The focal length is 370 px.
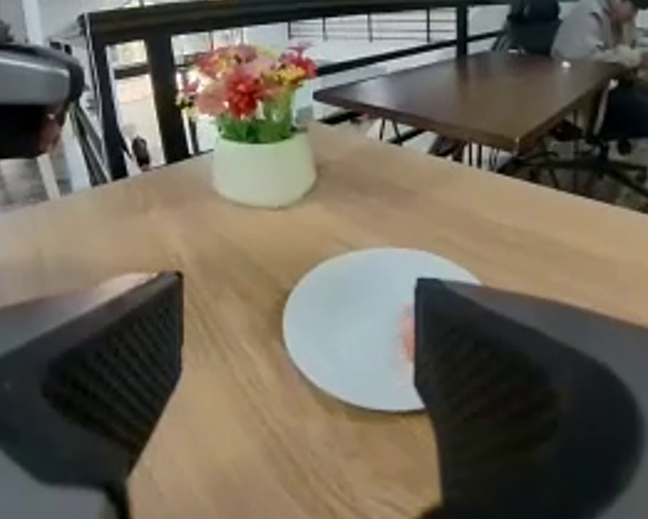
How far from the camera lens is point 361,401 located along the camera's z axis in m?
0.24

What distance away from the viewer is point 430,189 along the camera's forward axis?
45.7cm

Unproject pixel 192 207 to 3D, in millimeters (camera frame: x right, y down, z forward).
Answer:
(-162, -58, 452)

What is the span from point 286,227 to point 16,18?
5721 millimetres

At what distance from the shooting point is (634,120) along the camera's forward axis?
1.39 meters

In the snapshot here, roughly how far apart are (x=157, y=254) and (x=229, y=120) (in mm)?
168

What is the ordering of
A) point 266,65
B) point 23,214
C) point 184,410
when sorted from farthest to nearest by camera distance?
point 23,214, point 266,65, point 184,410

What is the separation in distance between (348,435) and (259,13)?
0.95m

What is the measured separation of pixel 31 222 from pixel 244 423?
0.40 meters

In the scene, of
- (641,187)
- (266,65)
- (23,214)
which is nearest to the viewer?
(266,65)

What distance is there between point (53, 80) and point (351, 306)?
260 millimetres

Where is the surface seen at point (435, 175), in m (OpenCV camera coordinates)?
(0.150, -0.106, 0.488)

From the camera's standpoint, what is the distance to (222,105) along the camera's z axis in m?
0.34

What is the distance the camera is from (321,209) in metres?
0.44

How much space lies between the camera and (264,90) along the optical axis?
0.34 metres

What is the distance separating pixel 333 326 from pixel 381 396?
65 mm

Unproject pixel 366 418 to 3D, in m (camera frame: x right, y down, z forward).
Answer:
(0.026, 0.099, 0.244)

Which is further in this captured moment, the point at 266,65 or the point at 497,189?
the point at 497,189

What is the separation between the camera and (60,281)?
1.119 feet

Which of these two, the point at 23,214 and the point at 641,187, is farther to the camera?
the point at 641,187

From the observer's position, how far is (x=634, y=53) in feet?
3.98

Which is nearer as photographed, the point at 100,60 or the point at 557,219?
the point at 557,219

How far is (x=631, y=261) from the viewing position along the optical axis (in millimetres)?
316
